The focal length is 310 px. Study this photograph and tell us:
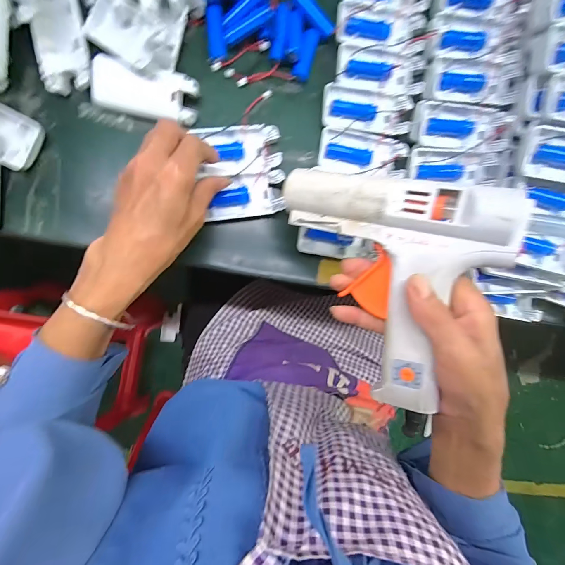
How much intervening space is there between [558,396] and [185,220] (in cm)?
156.9

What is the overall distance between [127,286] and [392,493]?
10.05 inches

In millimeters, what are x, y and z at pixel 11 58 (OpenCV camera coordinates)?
(-246, -204, 285)

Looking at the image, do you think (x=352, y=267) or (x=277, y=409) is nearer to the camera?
(x=352, y=267)

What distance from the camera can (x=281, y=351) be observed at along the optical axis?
0.488 metres

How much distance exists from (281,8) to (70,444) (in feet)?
1.429

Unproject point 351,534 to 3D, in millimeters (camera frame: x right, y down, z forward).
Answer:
(44, 161, 193)

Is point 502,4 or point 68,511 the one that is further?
point 502,4

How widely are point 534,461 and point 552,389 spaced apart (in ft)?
1.003

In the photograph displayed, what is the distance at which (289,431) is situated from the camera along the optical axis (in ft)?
0.907

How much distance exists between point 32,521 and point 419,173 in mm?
411

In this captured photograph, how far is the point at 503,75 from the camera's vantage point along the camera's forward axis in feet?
1.085

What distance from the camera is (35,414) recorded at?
244mm

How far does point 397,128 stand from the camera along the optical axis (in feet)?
1.101

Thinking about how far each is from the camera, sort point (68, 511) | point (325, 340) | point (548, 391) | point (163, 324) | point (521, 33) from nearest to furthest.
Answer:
point (68, 511)
point (521, 33)
point (325, 340)
point (163, 324)
point (548, 391)

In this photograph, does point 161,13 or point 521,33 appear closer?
point 161,13

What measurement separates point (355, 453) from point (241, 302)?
31.7 cm

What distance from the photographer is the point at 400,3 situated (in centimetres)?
33.6

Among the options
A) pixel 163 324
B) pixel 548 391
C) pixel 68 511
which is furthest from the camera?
pixel 548 391

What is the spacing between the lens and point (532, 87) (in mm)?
298

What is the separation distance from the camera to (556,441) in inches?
47.13

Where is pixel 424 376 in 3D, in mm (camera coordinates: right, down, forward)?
(101, 67, 216)

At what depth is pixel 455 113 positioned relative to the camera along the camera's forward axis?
0.327 m
